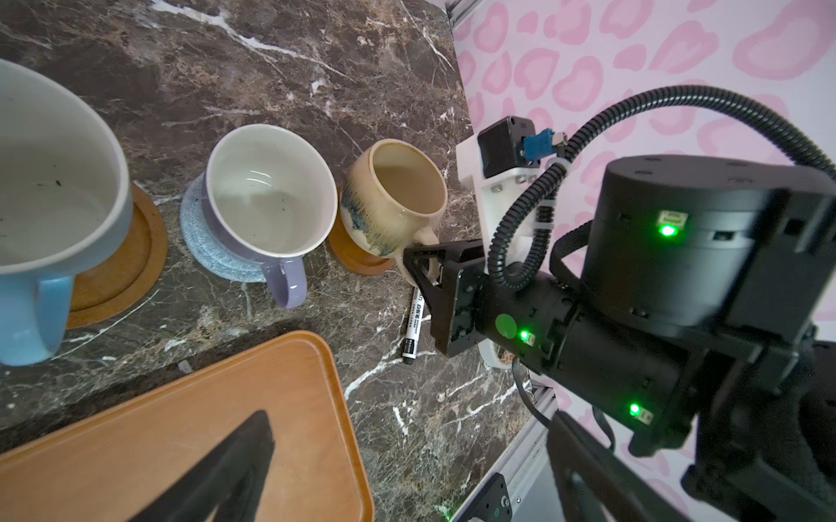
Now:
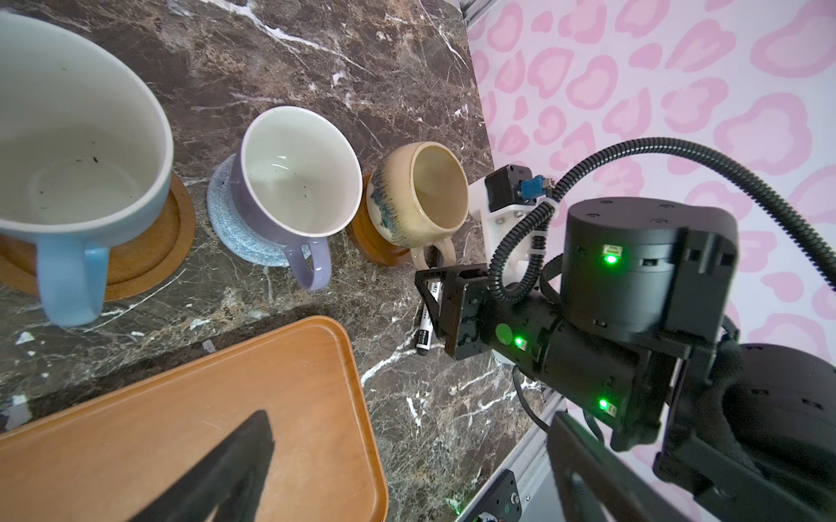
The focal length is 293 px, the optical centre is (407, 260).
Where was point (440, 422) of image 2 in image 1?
[428, 429]
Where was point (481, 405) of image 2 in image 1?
[470, 410]
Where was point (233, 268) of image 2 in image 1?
[209, 286]
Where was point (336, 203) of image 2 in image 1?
[311, 219]
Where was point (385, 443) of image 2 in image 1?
[371, 453]
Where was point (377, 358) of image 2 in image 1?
[361, 369]
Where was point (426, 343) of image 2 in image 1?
[412, 352]
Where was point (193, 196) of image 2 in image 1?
[166, 215]
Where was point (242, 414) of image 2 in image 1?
[221, 434]
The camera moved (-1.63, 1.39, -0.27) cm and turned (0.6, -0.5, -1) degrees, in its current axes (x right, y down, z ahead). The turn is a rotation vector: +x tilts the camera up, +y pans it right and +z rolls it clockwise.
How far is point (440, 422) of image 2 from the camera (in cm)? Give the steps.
In image 1: (428, 429)
Lens distortion: small, but non-square pixels can throw off triangulation
Depth: about 38.0 cm
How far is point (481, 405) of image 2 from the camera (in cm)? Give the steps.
In image 1: (470, 410)
Lens distortion: small, but non-square pixels can throw off triangulation
Depth: about 43.5 cm
